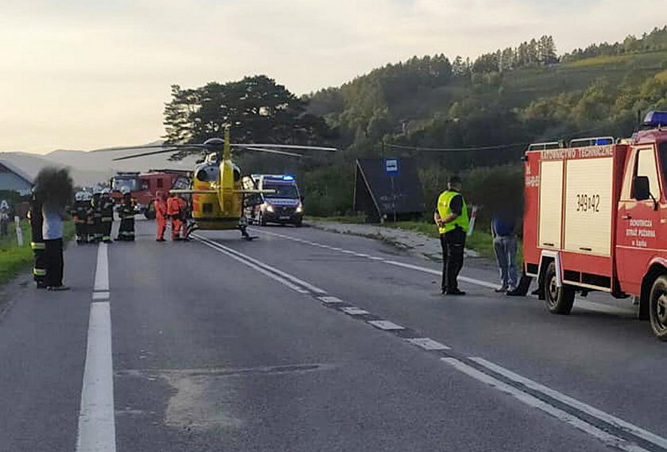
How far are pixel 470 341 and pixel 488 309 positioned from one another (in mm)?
3405

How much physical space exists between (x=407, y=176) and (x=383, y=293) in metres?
33.4

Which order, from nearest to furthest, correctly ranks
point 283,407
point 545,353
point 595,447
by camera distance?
point 595,447
point 283,407
point 545,353

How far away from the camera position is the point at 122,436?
7.37m

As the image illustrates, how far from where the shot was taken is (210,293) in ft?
57.6

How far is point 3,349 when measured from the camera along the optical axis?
37.7ft

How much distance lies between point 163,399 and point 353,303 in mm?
7289

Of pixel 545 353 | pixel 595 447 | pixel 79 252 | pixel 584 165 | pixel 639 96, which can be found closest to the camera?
pixel 595 447

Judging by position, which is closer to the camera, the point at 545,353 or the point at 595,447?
the point at 595,447

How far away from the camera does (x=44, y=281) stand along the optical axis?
18891 mm

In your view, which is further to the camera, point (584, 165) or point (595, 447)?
point (584, 165)

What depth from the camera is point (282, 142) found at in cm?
7738

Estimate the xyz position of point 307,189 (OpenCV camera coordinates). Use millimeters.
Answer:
(-1688, -2390, 67250)

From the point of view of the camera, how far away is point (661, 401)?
8.41m

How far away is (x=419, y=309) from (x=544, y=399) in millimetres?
6652

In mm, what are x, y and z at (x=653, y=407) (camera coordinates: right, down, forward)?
(2536, 1443, 8156)

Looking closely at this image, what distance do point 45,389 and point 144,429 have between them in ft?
6.41

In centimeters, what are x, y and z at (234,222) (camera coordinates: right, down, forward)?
(-350, -14, 3641)

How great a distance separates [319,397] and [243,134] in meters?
70.5

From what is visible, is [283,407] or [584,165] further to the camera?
[584,165]

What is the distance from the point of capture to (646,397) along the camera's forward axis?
28.1ft

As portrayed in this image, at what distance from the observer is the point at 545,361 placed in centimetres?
1038

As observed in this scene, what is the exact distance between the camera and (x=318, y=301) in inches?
632
